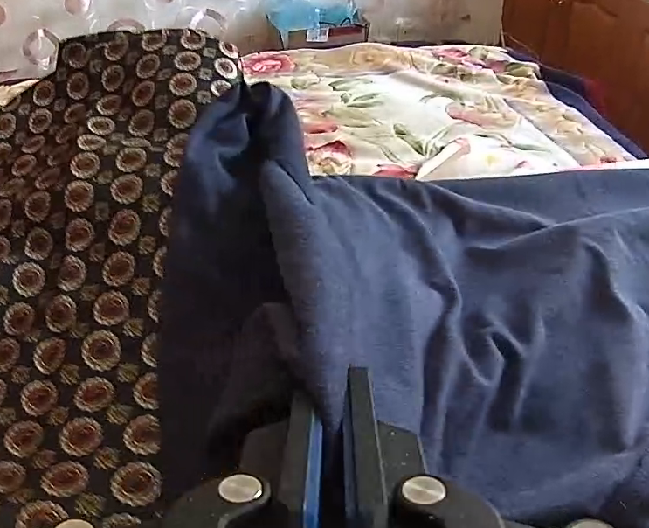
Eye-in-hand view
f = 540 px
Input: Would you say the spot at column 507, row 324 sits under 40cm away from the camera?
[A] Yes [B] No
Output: A
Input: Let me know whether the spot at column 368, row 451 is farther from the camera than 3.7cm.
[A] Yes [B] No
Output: A
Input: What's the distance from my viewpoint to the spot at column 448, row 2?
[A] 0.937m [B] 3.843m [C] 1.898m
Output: C
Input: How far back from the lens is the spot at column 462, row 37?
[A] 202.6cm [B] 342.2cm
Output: A
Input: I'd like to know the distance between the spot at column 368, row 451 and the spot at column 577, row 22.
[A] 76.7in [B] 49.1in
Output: A
